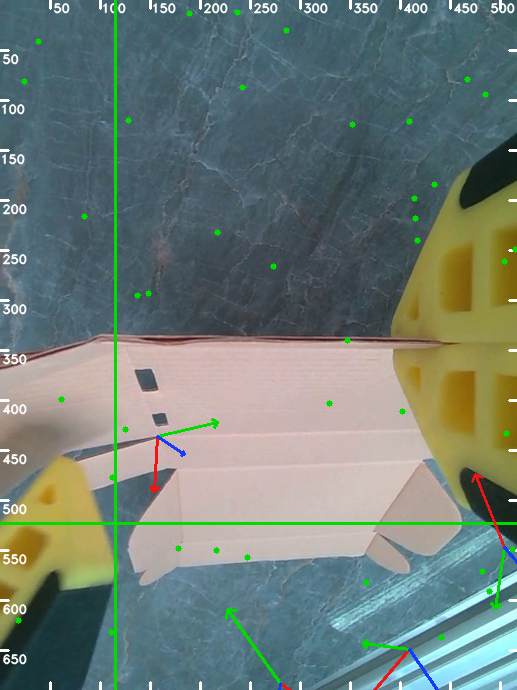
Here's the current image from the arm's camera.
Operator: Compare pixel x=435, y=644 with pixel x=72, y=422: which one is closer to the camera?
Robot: Going with pixel x=72, y=422.
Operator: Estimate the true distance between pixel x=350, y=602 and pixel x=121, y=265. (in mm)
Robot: Just about 327 millimetres.
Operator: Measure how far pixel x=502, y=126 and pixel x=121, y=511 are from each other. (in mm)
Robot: 379 millimetres
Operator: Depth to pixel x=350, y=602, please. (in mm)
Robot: 352 millimetres.
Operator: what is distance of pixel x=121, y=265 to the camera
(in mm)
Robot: Approximately 281 millimetres.
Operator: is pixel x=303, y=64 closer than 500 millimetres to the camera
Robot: Yes.
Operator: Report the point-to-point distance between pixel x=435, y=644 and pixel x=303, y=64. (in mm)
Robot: Around 446 millimetres.
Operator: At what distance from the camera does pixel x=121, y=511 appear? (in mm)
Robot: Around 349 millimetres.
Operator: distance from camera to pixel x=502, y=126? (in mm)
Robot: I'd say 232 millimetres.
